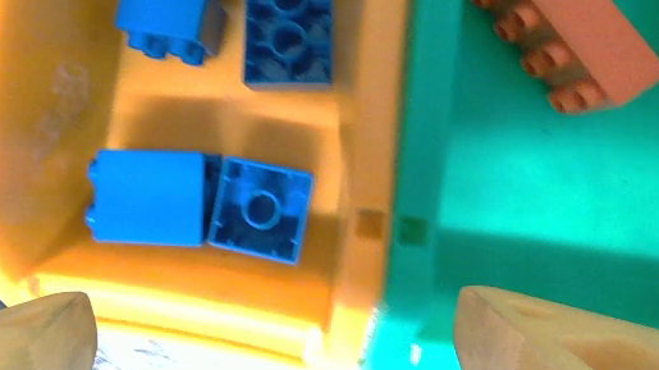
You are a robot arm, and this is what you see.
Operator: Are the parallel jaws to the left of the yellow container at (50, 87)? Answer yes or no.
Robot: no
Operator: The yellow container at (50, 87) stays where it is. Does the green container at (534, 200) need to be moved left or right to reach it?
Robot: left
Operator: Toward the yellow container at (50, 87) in the image: is the green container at (534, 200) moved up or down?
Robot: up
Operator: Advancing 50mm: do the gripper fingertips pass the yellow container at (50, 87)? Answer yes or no.
Robot: no
